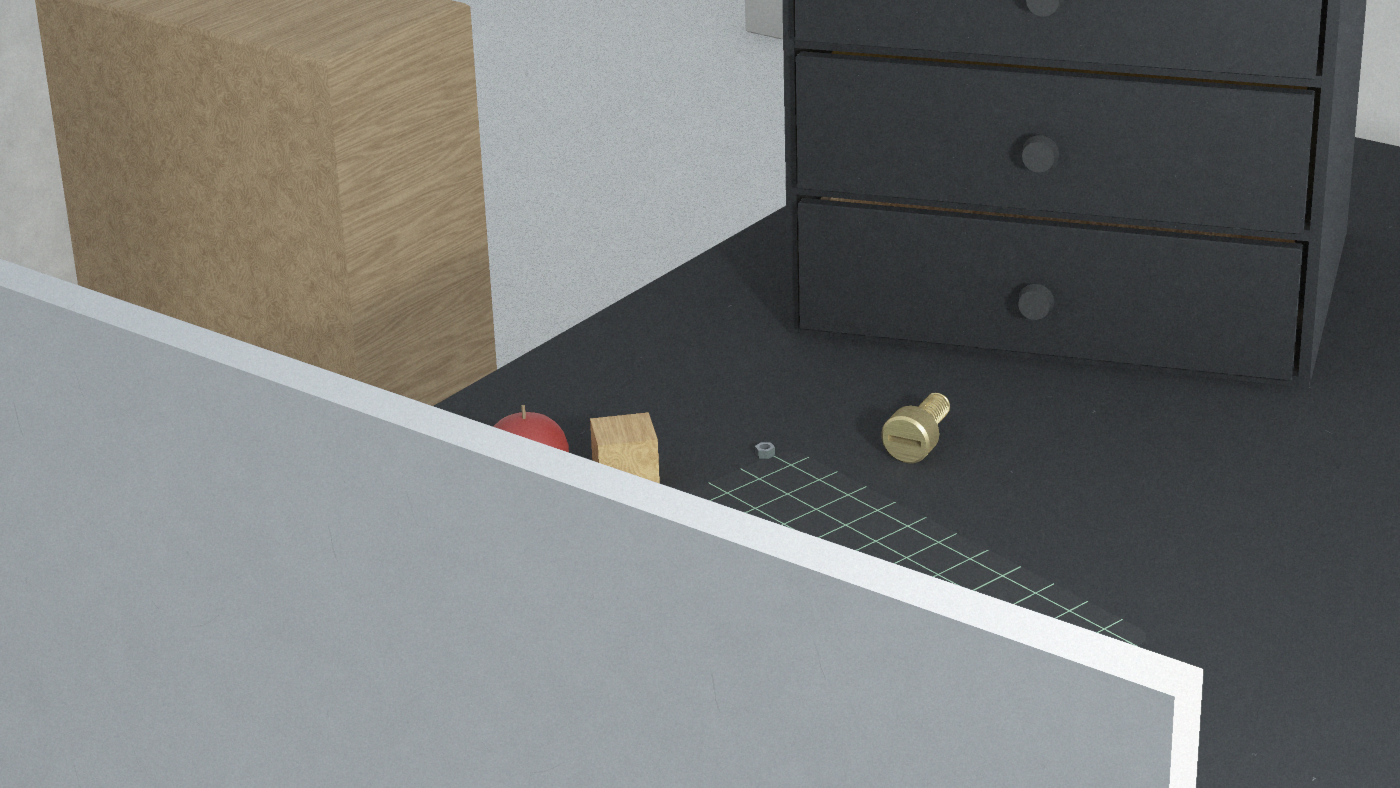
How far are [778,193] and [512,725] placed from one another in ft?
11.11

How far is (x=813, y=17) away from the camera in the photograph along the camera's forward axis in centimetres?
199.6

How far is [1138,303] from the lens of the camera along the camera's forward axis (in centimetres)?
202.0

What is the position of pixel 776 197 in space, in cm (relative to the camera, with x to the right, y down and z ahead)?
(12.8, -32.8, 443.6)

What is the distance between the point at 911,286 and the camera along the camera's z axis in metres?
2.07

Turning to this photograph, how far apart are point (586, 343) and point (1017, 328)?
13.55 inches

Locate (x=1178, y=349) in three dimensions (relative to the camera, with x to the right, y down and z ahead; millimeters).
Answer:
(365, -34, 2027)

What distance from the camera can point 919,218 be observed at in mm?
2044

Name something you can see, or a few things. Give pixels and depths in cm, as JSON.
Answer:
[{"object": "nut", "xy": [765, 450], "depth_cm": 194.4}]

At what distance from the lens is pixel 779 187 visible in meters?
4.47

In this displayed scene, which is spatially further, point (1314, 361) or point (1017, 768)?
point (1314, 361)

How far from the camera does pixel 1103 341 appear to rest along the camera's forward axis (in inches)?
80.43

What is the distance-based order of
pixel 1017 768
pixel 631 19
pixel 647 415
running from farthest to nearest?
pixel 631 19
pixel 647 415
pixel 1017 768

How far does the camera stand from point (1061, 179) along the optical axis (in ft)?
6.54

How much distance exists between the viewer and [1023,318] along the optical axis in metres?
2.06

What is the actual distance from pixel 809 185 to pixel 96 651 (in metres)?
0.91

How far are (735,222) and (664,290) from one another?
214.2 cm

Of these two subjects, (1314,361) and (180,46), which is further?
(180,46)
